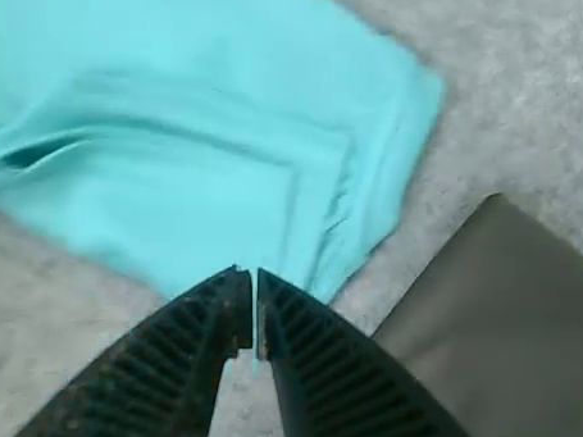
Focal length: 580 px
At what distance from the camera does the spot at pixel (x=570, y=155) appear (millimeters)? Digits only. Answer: 244
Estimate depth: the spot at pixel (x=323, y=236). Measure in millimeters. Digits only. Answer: 241
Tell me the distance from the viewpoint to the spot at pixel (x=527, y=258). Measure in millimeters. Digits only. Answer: 239
